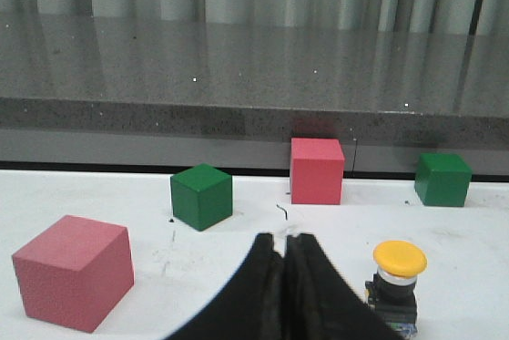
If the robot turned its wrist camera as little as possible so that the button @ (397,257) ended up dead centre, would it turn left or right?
Right
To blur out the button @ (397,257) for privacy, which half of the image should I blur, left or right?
Right
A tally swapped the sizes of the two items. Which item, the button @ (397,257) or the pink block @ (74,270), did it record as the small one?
The pink block
